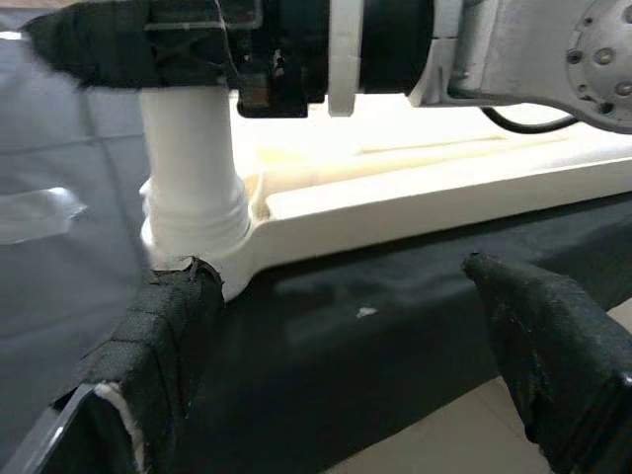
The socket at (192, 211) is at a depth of 18cm.
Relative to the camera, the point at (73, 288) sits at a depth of 20cm.
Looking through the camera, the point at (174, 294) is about 8cm away.
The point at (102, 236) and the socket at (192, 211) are 8cm apart.
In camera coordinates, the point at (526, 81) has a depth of 14cm.
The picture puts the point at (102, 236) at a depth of 23cm.
